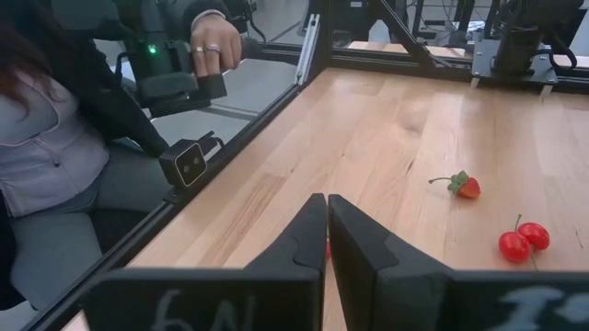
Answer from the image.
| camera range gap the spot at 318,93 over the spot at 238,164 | 0.16 meters |
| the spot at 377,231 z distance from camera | 0.08 meters |
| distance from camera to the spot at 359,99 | 0.55 meters |
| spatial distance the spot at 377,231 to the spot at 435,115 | 0.47 meters |
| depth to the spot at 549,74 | 0.51 meters |
